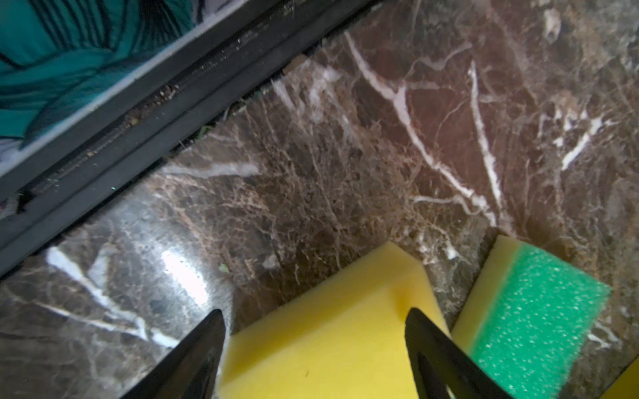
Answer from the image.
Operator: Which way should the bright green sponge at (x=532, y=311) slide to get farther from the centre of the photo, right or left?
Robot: right
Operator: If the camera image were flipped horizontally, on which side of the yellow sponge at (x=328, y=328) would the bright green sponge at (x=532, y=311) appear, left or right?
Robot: left
